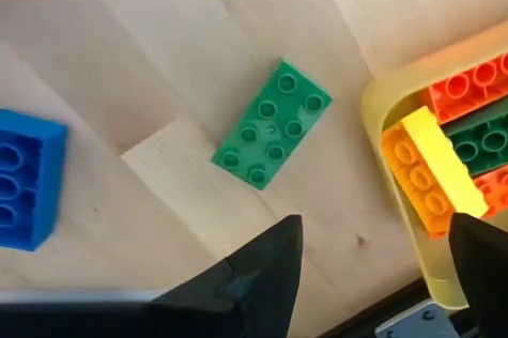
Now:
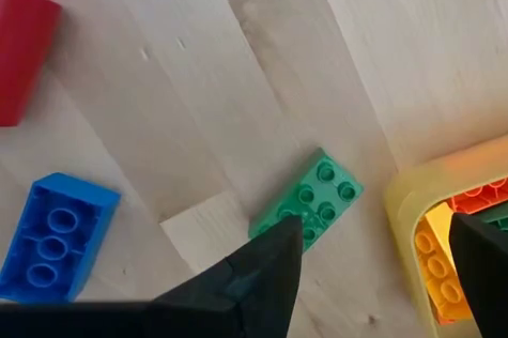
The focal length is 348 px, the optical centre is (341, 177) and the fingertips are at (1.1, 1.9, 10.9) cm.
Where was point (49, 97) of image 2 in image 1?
out of view
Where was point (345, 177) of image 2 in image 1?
[310, 86]
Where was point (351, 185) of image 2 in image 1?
[316, 94]
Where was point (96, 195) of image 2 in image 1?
[36, 127]
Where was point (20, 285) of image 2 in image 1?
out of view
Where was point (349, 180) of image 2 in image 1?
[314, 89]
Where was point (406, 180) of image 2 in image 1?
[379, 84]
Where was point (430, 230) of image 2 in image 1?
[410, 140]
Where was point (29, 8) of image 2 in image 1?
out of view
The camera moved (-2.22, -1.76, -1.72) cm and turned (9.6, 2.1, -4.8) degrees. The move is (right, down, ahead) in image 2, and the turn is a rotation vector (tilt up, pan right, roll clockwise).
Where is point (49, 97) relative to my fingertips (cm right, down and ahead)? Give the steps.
In image 1: out of view, so can't triangulate
Estimated depth ~ 17.3 cm
Right of the camera ~ -14.7 cm
Down from the camera ~ -4.0 cm
Offset = (right, down, depth) - fingertips = (-14.7, -4.0, 17.3) - (1.1, 1.9, 10.9) = (-15.8, -5.9, 6.4) cm
Between the fingers? no
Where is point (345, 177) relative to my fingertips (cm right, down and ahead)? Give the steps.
In image 1: (310, 86)
Lens distortion: small
Without the rotation = (310, 86) rotated by (-9.6, -2.1, 4.8) degrees = (303, 143)
Shift in x = 303 - 345 = -42 px
Pixels from centre = 303 - 341 = -38 px
Depth = (focal length * move right - pixels from centre * move ahead) / shift = (348 * (-2.22) - (-38) * (-1.72)) / (-42) = (-772.56 - 65.36) / (-42) = -837.92 / (-42) = 20.0 cm
Right of the camera = (x - centre x) * depth / focal length = (345 - 341) * 20.0 / 348 = 0.2 cm
Down from the camera = (y - centre y) * depth / focal length = (177 - 177) * 20.0 / 348 = 0.0 cm
Offset = (right, down, depth) - fingertips = (0.2, 0.0, 20.0) - (1.1, 1.9, 10.9) = (-0.9, -1.9, 9.1) cm
Between the fingers? no
